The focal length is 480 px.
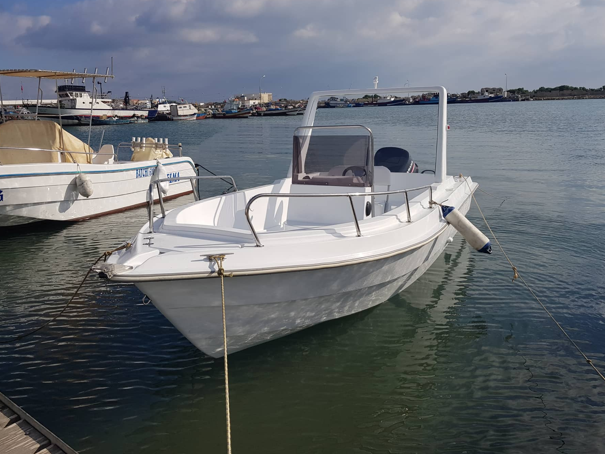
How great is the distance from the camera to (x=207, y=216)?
586cm

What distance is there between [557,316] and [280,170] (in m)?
13.7

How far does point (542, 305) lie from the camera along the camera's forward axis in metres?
6.21

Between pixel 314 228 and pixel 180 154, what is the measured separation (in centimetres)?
1066

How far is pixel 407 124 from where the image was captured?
7749mm

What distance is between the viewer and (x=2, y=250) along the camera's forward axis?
9275 mm

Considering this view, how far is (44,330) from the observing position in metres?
5.83

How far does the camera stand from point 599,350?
5315 millimetres

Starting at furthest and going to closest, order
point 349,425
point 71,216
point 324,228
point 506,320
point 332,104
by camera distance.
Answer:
point 71,216
point 332,104
point 506,320
point 324,228
point 349,425

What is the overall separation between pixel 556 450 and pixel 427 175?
16.8ft

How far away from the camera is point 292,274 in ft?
14.5

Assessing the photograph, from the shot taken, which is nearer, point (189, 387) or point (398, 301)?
point (189, 387)

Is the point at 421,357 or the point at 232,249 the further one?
the point at 421,357

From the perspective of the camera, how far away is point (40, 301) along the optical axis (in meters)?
6.71

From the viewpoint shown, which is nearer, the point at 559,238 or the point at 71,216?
the point at 559,238

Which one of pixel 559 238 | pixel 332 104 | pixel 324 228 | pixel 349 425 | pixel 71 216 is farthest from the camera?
pixel 71 216

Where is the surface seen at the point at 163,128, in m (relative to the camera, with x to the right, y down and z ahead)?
(-16.42, -11.63, 56.53)

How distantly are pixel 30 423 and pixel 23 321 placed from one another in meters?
3.08

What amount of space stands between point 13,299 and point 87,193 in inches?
192

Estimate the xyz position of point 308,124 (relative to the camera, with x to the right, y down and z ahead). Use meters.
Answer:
(0.09, -1.64, 7.73)

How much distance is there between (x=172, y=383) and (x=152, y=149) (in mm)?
11586

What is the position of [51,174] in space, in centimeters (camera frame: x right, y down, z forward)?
(-561, -118, 1065)

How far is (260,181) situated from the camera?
651 inches
